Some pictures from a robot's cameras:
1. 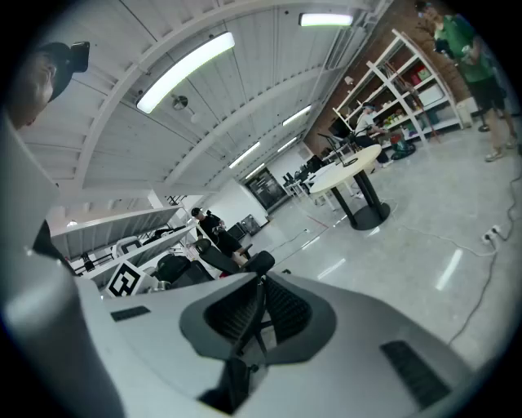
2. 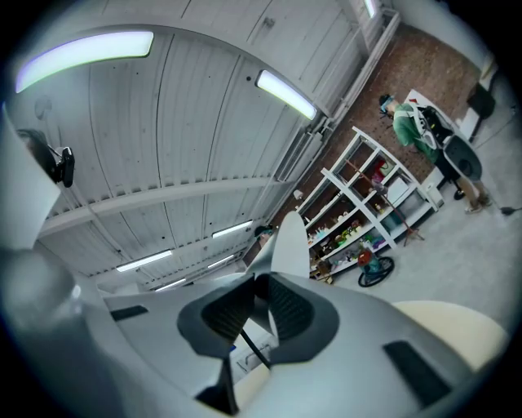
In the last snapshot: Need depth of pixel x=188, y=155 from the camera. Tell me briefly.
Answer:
The estimated depth of pixel x=188, y=155 from the camera is 1.40 m.
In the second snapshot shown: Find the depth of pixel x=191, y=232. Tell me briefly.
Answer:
Looking through the camera, pixel x=191, y=232 is about 2.72 m away.
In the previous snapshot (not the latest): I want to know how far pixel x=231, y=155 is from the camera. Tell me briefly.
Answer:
From the lens, pixel x=231, y=155 is about 3.77 m away.
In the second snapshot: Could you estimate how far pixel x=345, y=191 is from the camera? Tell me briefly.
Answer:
The camera is separated from pixel x=345, y=191 by 1.96 m.
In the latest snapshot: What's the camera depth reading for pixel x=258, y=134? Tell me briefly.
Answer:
Pixel x=258, y=134 has a depth from the camera of 1.80 m.
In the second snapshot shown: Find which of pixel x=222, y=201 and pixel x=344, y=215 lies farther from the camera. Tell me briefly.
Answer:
Measured from the camera, the farther of pixel x=222, y=201 and pixel x=344, y=215 is pixel x=222, y=201.
